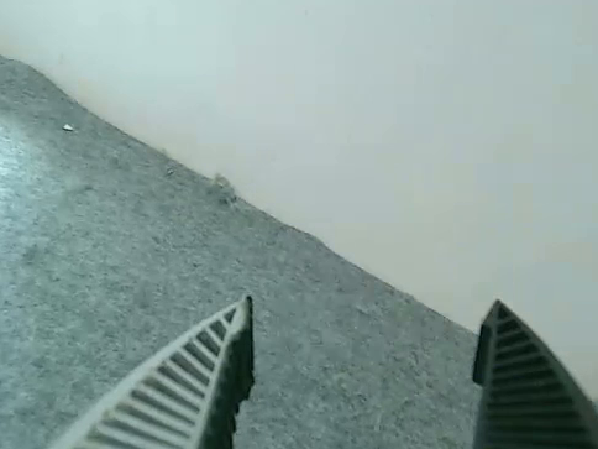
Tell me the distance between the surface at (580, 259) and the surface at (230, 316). 44.0 centimeters
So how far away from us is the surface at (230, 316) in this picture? 11.8 centimeters
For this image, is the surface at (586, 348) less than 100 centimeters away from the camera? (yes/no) yes
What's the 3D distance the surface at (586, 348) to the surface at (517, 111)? 22.7 centimeters
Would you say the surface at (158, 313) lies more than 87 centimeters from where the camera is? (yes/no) no
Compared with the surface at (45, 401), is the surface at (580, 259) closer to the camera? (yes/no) no
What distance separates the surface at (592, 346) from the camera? 50.1 centimeters
